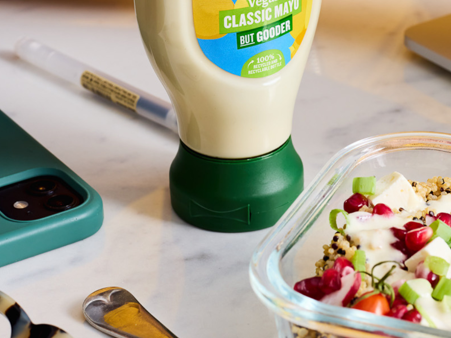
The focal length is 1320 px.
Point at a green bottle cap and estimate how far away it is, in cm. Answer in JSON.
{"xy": [235, 189], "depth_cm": 51.8}
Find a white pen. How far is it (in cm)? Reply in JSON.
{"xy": [97, 81], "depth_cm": 61.0}
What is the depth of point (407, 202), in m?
0.484
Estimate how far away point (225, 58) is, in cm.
48.7
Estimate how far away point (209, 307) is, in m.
0.490
